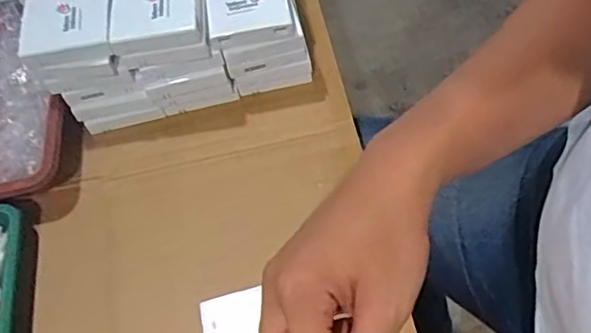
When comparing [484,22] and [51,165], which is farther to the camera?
[484,22]

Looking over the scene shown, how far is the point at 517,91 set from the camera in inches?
13.88

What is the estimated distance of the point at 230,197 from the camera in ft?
2.034

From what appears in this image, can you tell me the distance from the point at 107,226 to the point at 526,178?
0.413 meters

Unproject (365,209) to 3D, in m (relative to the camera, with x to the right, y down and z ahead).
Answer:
(0.038, 0.023, 0.313)

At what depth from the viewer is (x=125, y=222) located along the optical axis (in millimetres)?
613

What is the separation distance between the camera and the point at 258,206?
610 millimetres

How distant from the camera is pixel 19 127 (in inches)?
25.93

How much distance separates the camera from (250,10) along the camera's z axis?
0.602 m

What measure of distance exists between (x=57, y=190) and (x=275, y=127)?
237 mm

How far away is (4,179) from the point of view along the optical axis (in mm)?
618

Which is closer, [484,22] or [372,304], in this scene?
[372,304]

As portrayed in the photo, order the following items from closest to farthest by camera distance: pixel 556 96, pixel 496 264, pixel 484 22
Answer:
pixel 556 96 < pixel 496 264 < pixel 484 22

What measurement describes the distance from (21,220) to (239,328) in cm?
24.5

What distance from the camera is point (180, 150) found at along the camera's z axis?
2.127 feet

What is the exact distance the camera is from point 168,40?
575 millimetres

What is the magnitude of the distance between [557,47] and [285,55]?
1.071 feet

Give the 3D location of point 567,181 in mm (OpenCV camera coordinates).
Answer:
(181, 10, 378)

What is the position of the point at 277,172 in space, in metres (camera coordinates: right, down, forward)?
(-0.018, 0.005, 0.628)

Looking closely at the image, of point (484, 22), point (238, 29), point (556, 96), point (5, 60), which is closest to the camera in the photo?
point (556, 96)

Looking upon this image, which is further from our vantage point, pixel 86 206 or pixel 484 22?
pixel 484 22

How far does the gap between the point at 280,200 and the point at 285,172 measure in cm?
3.4

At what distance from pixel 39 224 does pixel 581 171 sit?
50.8cm
